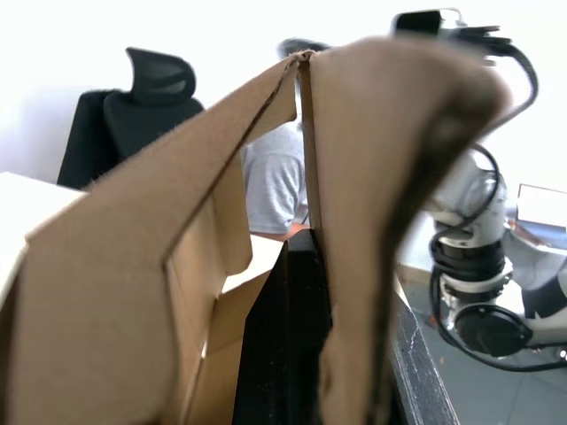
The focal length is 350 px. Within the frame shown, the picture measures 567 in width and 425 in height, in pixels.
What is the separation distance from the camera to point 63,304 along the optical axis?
0.061m

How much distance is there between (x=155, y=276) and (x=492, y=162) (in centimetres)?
29.6

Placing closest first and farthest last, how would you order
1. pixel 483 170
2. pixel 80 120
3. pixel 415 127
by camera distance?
pixel 415 127 < pixel 483 170 < pixel 80 120

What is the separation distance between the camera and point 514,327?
0.309 m

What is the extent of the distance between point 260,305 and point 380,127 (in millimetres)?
43

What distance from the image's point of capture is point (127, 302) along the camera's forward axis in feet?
0.207

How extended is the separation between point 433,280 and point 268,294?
0.300 meters

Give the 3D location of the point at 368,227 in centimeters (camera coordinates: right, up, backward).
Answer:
(1.5, -0.3, -6.1)

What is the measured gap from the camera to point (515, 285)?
32.3cm

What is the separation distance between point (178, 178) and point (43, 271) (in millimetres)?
29

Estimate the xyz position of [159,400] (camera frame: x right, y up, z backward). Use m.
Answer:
(-0.023, -0.036, -0.065)

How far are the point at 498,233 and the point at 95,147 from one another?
0.862 m

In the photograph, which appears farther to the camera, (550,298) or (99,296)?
(550,298)

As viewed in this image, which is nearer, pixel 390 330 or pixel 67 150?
pixel 390 330

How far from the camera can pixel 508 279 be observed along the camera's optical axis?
306mm

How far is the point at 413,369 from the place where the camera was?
0.063 m

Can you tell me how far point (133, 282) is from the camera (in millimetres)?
63

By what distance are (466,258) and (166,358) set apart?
0.296 metres

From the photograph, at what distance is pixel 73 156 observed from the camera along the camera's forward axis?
0.834m

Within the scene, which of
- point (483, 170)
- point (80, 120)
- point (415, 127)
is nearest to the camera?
point (415, 127)

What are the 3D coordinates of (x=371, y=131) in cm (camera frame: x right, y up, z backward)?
(1.6, 1.4, -6.2)

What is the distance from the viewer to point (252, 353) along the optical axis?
0.214ft

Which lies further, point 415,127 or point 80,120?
point 80,120
